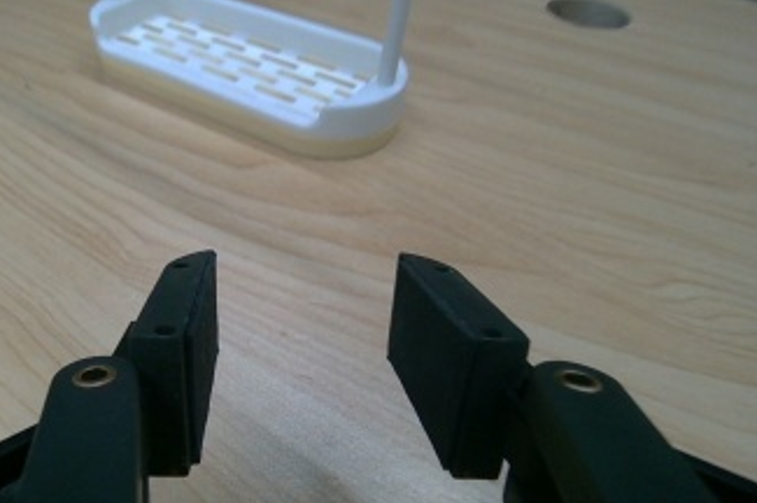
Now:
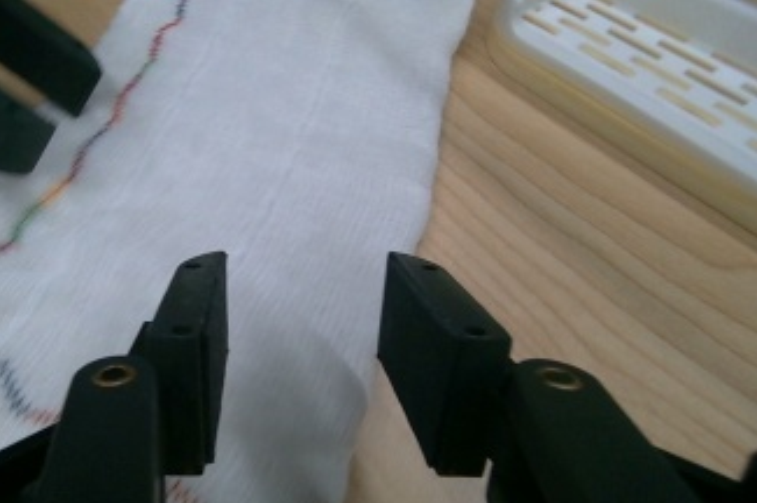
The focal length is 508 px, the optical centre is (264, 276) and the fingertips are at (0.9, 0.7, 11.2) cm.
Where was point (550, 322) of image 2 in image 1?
[114, 226]
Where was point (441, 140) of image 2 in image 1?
[45, 125]
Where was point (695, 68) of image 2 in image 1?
[231, 50]
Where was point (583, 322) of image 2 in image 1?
[137, 220]
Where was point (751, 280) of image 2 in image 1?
[263, 171]
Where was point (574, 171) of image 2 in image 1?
[151, 129]
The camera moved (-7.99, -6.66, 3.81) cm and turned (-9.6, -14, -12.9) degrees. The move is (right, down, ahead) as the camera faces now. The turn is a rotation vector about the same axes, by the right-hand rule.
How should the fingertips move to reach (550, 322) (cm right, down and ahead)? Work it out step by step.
Same point in image 1: (114, 226)
Lens distortion: small
Without the rotation = (114, 226) rotated by (9.6, 14, 12.9) degrees = (263, 123)
Parallax in x = 263 - 550 = -287 px
Pixels from centre = 263 - 264 = -1 px
Depth = (focal length · move right - pixels from centre · move ahead) / parallax = (508 · (-7.99) - (-1) · 3.81) / (-287) = (-4058.92 - (-3.81)) / (-287) = -4055.11 / (-287) = 14.1 cm
Right of the camera = (x - centre x) · depth / focal length = (550 - 264) · 14.1 / 508 = 7.9 cm
Down from the camera = (y - centre y) · depth / focal length = (322 - 276) · 14.1 / 508 = 1.3 cm
Offset = (right, down, depth) - fingertips = (7.9, 1.3, 14.1) - (0.9, 0.7, 11.2) = (7.0, 0.6, 2.9) cm
Between the fingers? no
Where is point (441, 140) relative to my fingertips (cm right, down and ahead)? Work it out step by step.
Same point in image 1: (45, 125)
Lens distortion: small
Without the rotation = (45, 125) rotated by (9.6, 14, 12.9) degrees = (218, 8)
Parallax in x = 218 - 441 = -223 px
Pixels from centre = 218 - 264 = -46 px
Depth = (focal length · move right - pixels from centre · move ahead) / parallax = (508 · (-7.99) - (-46) · 3.81) / (-223) = (-4058.92 - (-175.26)) / (-223) = -3883.66 / (-223) = 17.4 cm
Right of the camera = (x - centre x) · depth / focal length = (441 - 264) · 17.4 / 508 = 6.1 cm
Down from the camera = (y - centre y) · depth / focal length = (140 - 276) · 17.4 / 508 = -4.7 cm
Offset = (right, down, depth) - fingertips = (6.1, -4.7, 17.4) - (0.9, 0.7, 11.2) = (5.2, -5.4, 6.2) cm
Between the fingers? no
